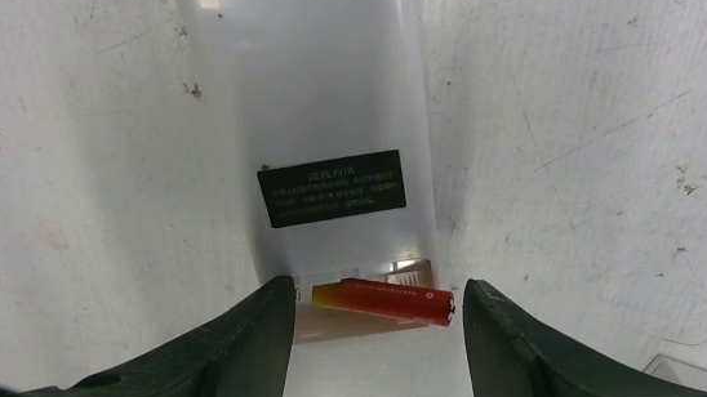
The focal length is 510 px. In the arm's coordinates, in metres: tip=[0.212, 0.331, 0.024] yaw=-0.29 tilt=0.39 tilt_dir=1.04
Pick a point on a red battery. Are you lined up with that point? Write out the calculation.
Red battery: at (383, 298)
Spot straight below the gripper: (377, 291)
Error right in the picture ≈ 0.001 m
Error up in the picture ≈ 0.001 m
Picture right, in the arm's axes = (cos(yaw), sin(yaw)) = (cos(-0.29), sin(-0.29)) = (0.958, -0.286)
Picture up, in the arm's axes = (-sin(yaw), cos(yaw)) = (0.286, 0.958)
Move = error right · picture right + error up · picture up = 0.001 · (0.958, -0.286) + 0.001 · (0.286, 0.958) = (0.001, 0.001) m
Target = tip + move = (0.212, 0.331) + (0.001, 0.001) = (0.213, 0.332) m
Distance to move = √(0.001² + 0.001²) = 0.001 m
Lined up (within 0.02 m)? 0.001 < 0.02, so yes
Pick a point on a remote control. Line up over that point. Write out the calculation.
Remote control: at (325, 88)
Spot straight below the gripper: (377, 291)
Error right in the picture ≈ -0.012 m
Error up in the picture ≈ 0.059 m
Picture right, in the arm's axes = (cos(yaw), sin(yaw)) = (cos(-0.29), sin(-0.29)) = (0.958, -0.286)
Picture up, in the arm's axes = (-sin(yaw), cos(yaw)) = (0.286, 0.958)
Move = error right · picture right + error up · picture up = -0.012 · (0.958, -0.286) + 0.059 · (0.286, 0.958) = (0.005, 0.060) m
Target = tip + move = (0.212, 0.331) + (0.005, 0.060) = (0.217, 0.391) m
Distance to move = √(0.005² + 0.060²) = 0.060 m
Lined up before moving (within 0.02 m)? 0.060 ≥ 0.02, so no
